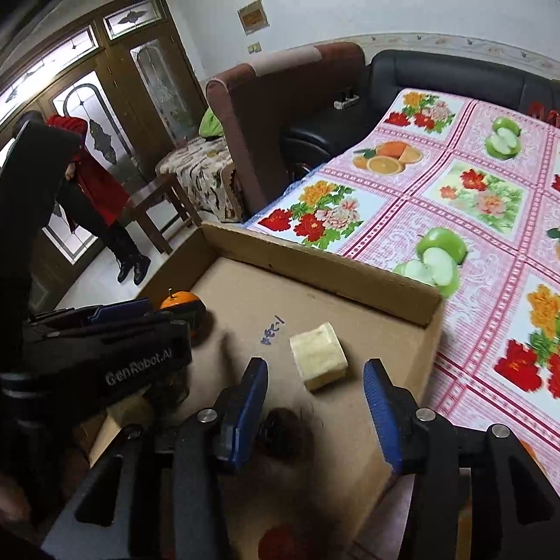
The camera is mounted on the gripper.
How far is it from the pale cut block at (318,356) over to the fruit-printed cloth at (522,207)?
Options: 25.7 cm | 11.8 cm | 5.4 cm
25.7 cm

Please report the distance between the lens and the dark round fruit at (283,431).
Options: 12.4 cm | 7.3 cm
12.4 cm

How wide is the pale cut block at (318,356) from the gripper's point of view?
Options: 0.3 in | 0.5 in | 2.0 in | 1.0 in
1.0 in

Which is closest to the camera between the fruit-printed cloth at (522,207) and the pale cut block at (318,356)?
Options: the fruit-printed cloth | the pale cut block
the pale cut block

